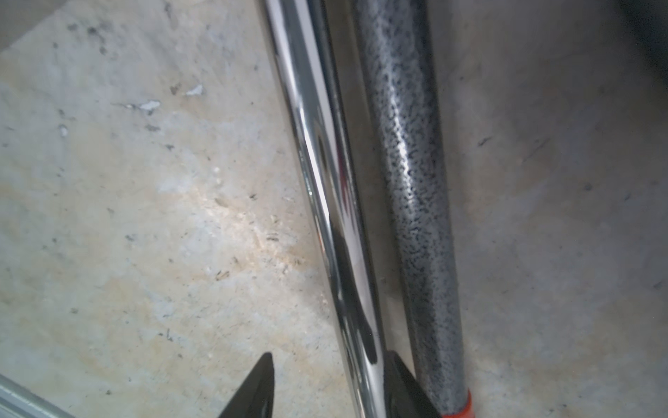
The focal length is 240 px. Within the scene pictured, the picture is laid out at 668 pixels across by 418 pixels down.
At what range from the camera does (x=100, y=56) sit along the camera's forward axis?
9.8cm

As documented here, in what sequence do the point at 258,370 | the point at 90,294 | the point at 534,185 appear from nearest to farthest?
the point at 258,370 → the point at 534,185 → the point at 90,294

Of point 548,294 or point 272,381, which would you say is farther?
point 548,294

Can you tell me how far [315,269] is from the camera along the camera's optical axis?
11.4 centimetres

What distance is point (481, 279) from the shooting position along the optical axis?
0.111 metres

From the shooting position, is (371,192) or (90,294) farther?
(90,294)

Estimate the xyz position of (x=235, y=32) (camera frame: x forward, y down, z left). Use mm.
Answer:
(94, -63, 38)

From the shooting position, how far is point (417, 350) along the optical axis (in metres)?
0.097

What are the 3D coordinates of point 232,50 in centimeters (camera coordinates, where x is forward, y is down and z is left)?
(9.6, -5.7, 4.0)

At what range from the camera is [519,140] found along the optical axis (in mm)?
98

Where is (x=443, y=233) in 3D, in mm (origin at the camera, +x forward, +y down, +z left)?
(83, 8, -38)

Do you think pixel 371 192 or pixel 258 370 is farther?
pixel 371 192

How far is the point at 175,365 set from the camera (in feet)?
0.433

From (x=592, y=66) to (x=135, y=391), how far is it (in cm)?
26.9

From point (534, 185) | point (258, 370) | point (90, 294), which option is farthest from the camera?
point (90, 294)

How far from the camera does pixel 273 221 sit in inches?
4.33

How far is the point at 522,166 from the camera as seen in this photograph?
10.0 cm

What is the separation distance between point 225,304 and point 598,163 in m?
0.177

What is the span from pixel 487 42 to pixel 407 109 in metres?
0.049

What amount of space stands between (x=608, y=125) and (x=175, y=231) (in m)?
0.189

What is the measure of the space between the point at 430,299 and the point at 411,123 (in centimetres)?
5.9

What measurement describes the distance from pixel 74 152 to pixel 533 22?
0.193 meters

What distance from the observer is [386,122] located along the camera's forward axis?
76mm
